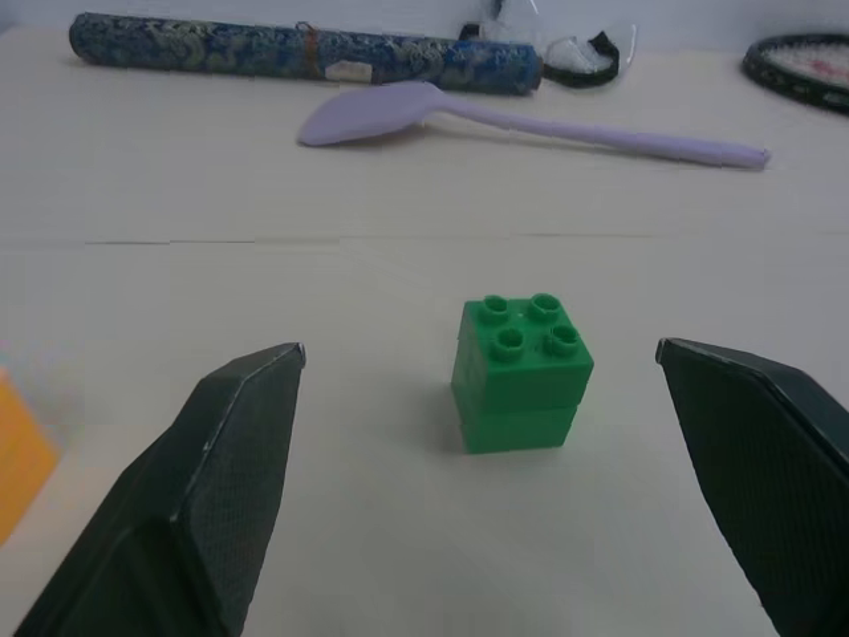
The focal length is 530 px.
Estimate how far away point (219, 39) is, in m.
0.404
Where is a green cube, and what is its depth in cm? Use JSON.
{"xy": [522, 374], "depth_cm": 13.8}
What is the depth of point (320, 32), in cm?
42.9
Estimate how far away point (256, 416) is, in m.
0.075
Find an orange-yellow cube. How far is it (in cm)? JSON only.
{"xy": [20, 454], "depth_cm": 13.0}
